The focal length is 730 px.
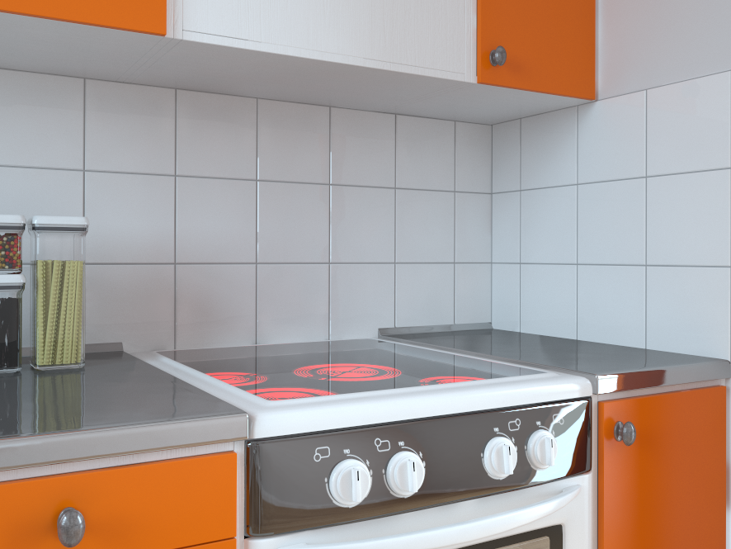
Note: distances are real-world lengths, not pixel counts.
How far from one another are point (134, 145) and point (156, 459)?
2.69 feet

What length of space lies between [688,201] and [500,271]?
567 mm

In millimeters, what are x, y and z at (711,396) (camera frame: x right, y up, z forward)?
(641, -226, 1396)

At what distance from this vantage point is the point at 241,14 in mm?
1230

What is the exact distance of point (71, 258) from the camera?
123 centimetres

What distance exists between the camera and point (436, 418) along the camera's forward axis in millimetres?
1065

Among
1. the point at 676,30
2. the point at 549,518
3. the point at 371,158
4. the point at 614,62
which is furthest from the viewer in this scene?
the point at 371,158

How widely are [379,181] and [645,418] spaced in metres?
0.82

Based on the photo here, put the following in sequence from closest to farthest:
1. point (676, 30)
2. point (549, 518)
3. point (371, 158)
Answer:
point (549, 518) < point (676, 30) < point (371, 158)

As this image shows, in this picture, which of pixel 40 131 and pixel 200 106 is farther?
pixel 200 106

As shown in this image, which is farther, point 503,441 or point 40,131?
point 40,131

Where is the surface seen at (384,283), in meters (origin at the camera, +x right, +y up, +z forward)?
(0.05, -0.02, 1.81)

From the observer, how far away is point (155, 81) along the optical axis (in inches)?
57.5

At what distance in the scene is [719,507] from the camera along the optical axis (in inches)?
55.7

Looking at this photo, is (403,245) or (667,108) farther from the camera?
(403,245)

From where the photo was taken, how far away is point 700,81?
1460 millimetres

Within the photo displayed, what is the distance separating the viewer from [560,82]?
1.61 metres

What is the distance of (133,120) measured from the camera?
1.48 meters

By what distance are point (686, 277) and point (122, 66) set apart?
1.18m

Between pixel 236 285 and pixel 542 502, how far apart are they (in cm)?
80

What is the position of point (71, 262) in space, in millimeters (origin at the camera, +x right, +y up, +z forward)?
(-502, 21, 1226)

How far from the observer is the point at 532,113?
183cm

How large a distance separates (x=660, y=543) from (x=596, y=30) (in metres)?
1.09
